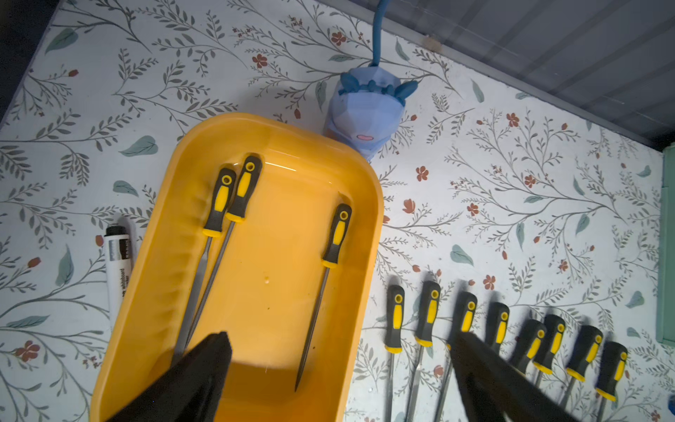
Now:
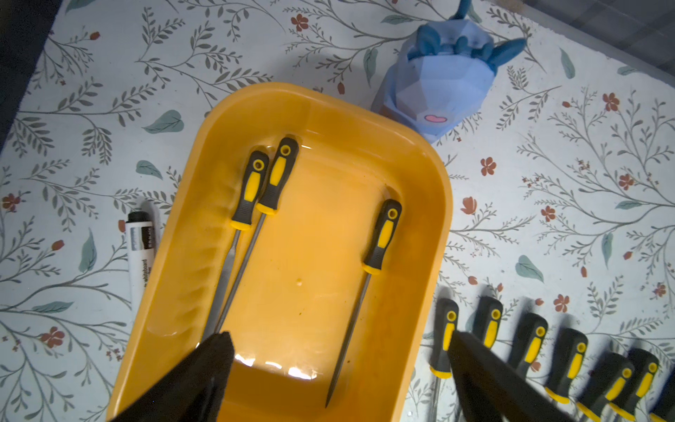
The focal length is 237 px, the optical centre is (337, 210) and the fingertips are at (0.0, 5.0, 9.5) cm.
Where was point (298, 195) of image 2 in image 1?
[263, 204]
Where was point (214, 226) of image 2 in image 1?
[188, 235]
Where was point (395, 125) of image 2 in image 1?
[337, 143]
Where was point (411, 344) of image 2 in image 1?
[355, 326]
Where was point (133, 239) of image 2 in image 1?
[111, 250]
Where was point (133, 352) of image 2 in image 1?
[112, 357]
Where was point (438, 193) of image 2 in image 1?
[374, 197]
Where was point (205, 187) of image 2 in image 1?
[178, 201]
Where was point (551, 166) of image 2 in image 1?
[472, 171]
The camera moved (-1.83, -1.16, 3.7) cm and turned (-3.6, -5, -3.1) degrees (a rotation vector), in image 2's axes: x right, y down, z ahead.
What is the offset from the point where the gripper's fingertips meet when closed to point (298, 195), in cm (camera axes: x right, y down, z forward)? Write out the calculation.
In image 1: (263, 204)
Lens distortion: small
With the camera's turn undone = (263, 204) rotated by (3.6, 5, 3.1) degrees = (286, 186)
Parallax in x = 286 - 298 = -12 px
Pixels from centre = 286 - 337 = -51 px
Depth = (focal length · move right - pixels from centre · move ahead) / parallax = (237 · (-1.83) - (-51) · 3.7) / (-12) = (-433.71 - (-188.7)) / (-12) = -245.01 / (-12) = 20.4 cm
Right of the camera = (x - centre x) · depth / focal length = (298 - 337) · 20.4 / 237 = -3.4 cm
Down from the camera = (y - centre y) · depth / focal length = (195 - 210) · 20.4 / 237 = -1.3 cm
Offset = (right, down, depth) - fingertips = (-3.4, -1.3, 20.4) - (0.0, 5.0, 9.5) = (-3.4, -6.3, 10.9) cm
Between the fingers? no
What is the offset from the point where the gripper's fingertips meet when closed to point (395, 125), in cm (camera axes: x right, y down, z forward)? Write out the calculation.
In image 1: (337, 143)
Lens distortion: small
With the camera's turn undone = (337, 143) rotated by (3.6, 5, 3.1) degrees = (362, 127)
Parallax in x = 362 - 395 = -33 px
Pixels from centre = 362 - 337 = 25 px
Depth = (focal length · move right - pixels from centre · move ahead) / parallax = (237 · (-1.83) - 25 · 3.7) / (-33) = (-433.71 - 92.5) / (-33) = -526.21 / (-33) = 15.9 cm
Right of the camera ≈ 3.9 cm
Down from the camera ≈ -5.4 cm
Offset = (right, down, depth) - fingertips = (3.9, -5.4, 15.9) - (0.0, 5.0, 9.5) = (3.9, -10.4, 6.4) cm
Between the fingers? no
